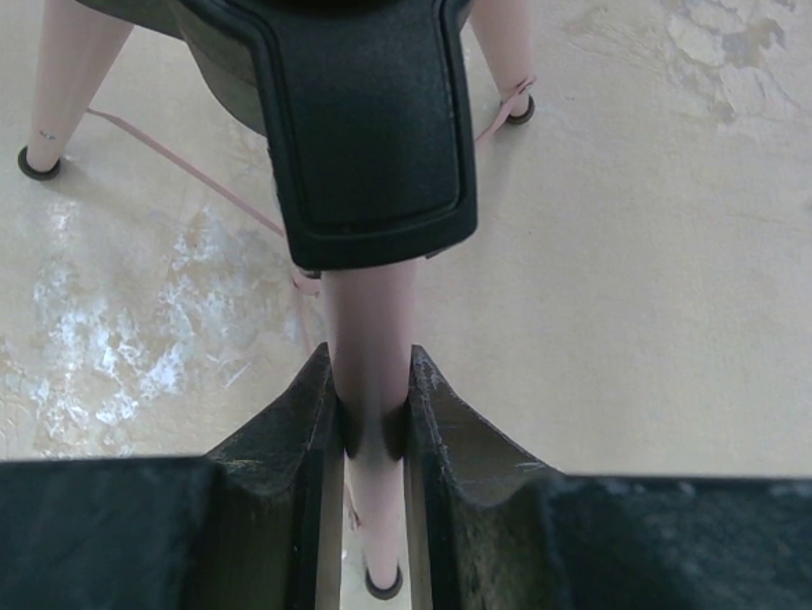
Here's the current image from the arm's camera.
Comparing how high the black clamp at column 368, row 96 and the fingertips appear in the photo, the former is higher.
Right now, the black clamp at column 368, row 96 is 86 millimetres from the gripper tips.
